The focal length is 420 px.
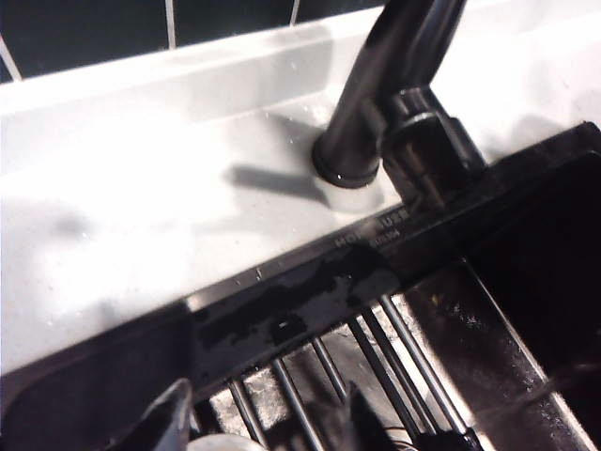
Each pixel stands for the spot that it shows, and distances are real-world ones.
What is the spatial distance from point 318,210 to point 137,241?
111 millimetres

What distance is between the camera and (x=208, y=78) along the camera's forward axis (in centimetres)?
25.3

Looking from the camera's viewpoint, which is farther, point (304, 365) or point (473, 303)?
point (473, 303)

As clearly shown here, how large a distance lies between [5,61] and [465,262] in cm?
47.9

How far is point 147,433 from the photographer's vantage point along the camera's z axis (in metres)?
0.079

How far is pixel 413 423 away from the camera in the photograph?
0.291 meters

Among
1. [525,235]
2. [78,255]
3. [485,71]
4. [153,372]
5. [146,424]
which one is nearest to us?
[146,424]

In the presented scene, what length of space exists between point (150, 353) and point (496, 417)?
1.280ft

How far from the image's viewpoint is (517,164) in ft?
1.097

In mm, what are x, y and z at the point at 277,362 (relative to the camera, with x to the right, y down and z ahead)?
(-21, 94, 294)

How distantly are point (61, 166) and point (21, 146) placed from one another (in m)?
0.025

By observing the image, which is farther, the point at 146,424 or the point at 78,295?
the point at 78,295

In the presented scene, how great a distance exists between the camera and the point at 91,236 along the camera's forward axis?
23.8 centimetres

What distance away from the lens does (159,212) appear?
25.3cm

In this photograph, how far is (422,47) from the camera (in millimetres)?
200

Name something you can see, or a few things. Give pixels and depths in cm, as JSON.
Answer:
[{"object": "rack", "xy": [376, 357], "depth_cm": 30.8}]

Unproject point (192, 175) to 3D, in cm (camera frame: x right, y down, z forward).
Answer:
(-7.3, -3.2, 26.8)

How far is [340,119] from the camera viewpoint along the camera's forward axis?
254 mm
